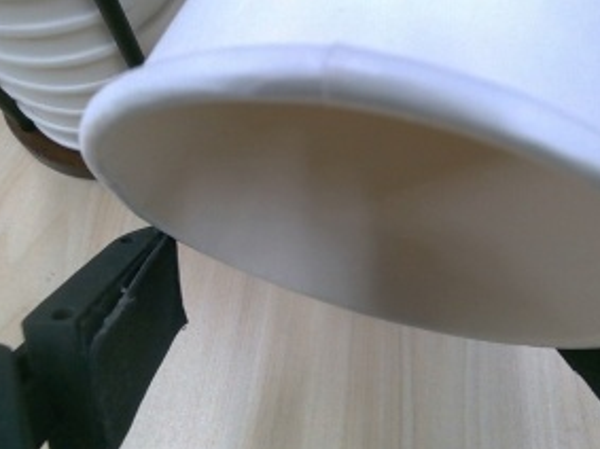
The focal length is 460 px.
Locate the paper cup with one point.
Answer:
(414, 176)

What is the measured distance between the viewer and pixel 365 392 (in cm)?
18.0

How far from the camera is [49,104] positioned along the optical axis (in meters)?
0.178

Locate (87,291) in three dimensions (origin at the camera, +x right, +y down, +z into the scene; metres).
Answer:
(-0.030, 0.010, 0.067)

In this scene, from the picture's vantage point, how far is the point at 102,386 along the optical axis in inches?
2.55

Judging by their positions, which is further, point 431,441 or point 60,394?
point 431,441

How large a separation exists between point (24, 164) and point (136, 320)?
181 mm

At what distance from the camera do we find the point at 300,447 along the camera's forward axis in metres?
0.171

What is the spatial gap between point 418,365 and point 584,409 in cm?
6.8

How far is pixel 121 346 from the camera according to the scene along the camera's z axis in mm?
69

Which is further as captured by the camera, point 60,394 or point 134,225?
point 134,225

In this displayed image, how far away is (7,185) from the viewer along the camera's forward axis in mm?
210

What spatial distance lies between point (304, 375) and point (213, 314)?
0.045 meters

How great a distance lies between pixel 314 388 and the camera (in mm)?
180

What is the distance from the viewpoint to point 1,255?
0.644 ft

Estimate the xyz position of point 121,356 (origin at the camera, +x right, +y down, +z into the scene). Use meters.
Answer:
(-0.026, 0.020, 0.069)

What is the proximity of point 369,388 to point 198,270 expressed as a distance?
0.086 meters

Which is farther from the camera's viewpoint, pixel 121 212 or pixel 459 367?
pixel 121 212
